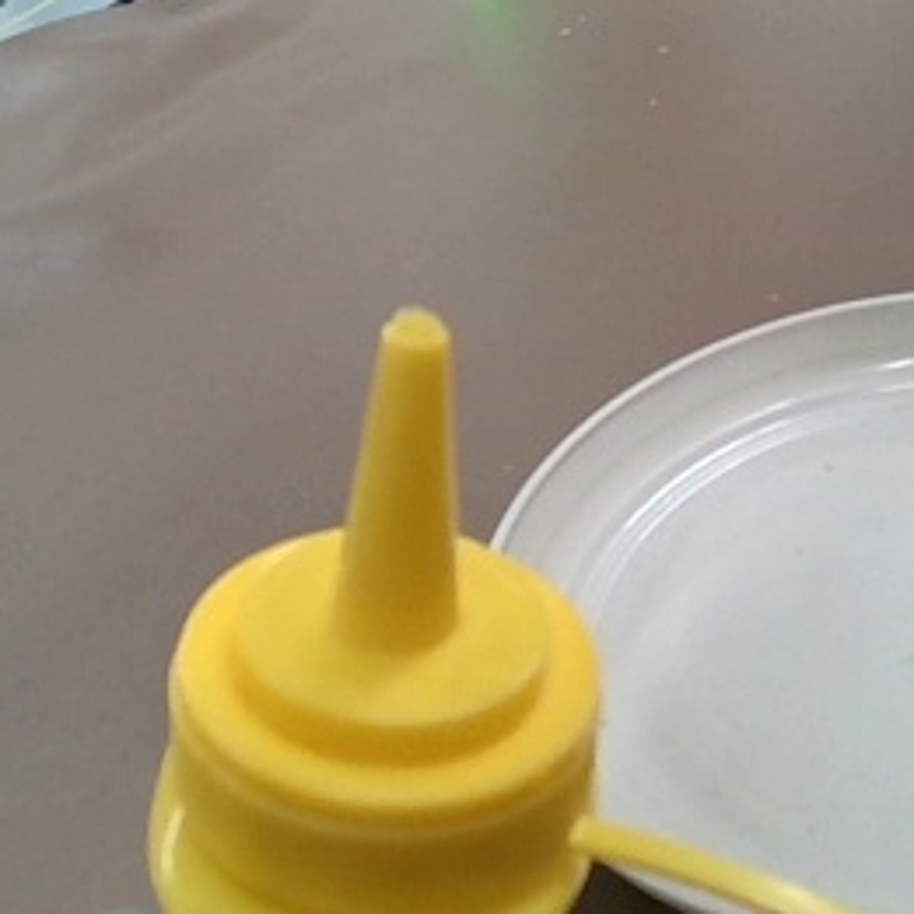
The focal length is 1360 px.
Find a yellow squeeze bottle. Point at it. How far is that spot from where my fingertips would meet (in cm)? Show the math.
Where the fingertips would meet: at (389, 871), depth: about 16.4 cm
Yellow squeeze bottle: at (386, 688), depth: about 10.9 cm
Forward = object depth - fingertip depth = 10.9 - 16.4 = -5.5 cm
Right of the fingertips: about 0.3 cm
Down from the fingertips: about -3.5 cm
Distance = sqrt(forward^2 + right^2 + down^2) = sqrt((-5.5)^2 + 0.3^2 + (-3.5)^2) = 6.5 cm
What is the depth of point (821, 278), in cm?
43.7
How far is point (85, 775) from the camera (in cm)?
33.9
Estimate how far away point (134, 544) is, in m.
0.42
